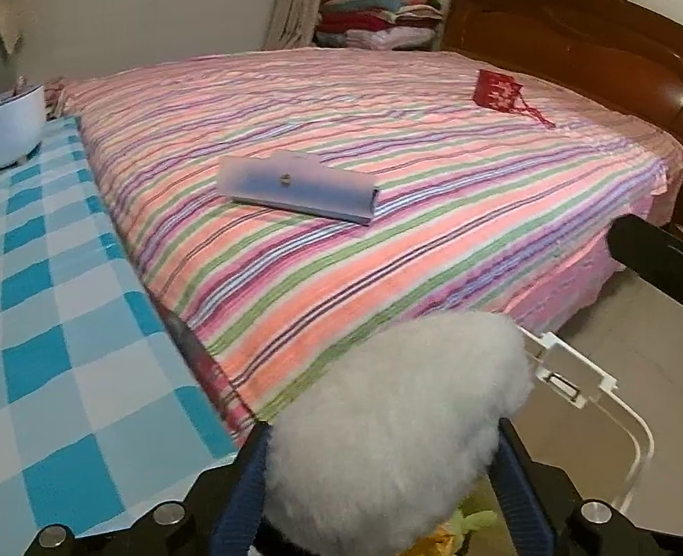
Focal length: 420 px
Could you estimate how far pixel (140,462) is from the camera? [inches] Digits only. 7.7
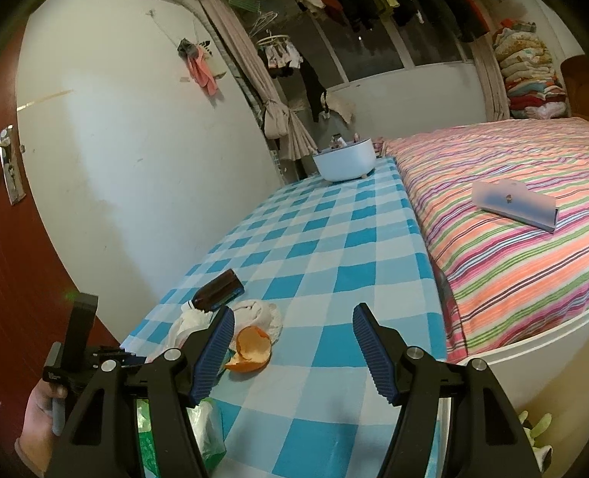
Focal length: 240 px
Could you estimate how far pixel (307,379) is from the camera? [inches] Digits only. 7.5
